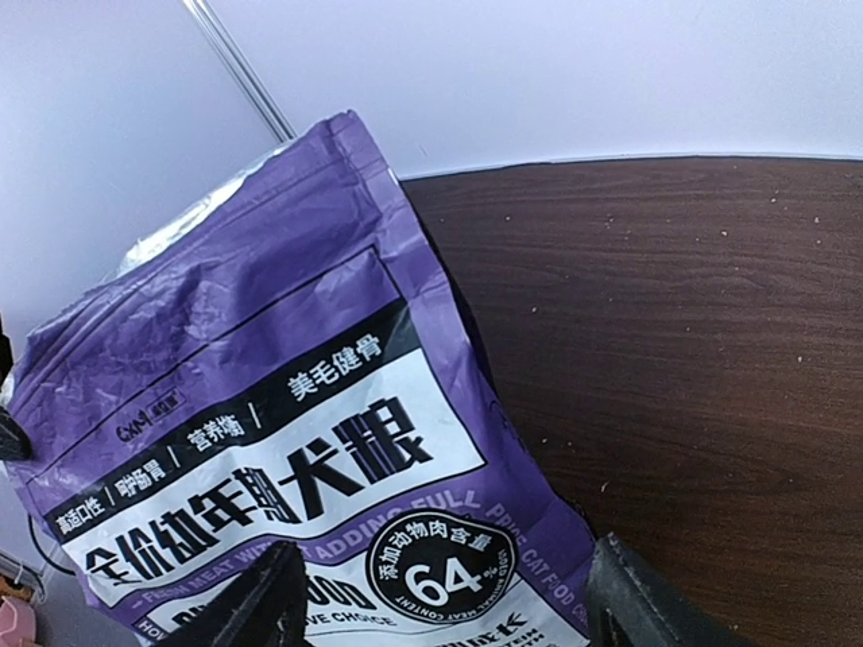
**Left or right of the gripper: the bag located at (274, 380)?
1) left 2) right**
1

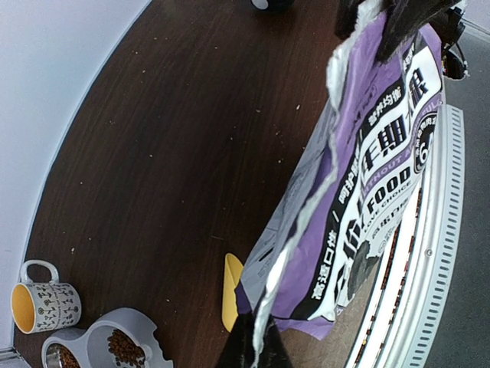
**Left or right of the gripper: the white patterned mug located at (43, 306)?
1) left 2) right**
1

